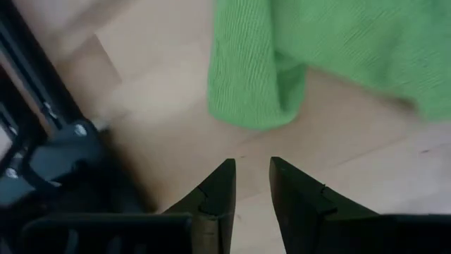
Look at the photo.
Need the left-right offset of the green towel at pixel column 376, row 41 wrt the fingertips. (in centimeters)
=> 7.9 centimeters to the right, more or less.
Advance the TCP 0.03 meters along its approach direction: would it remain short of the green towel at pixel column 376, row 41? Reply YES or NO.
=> YES
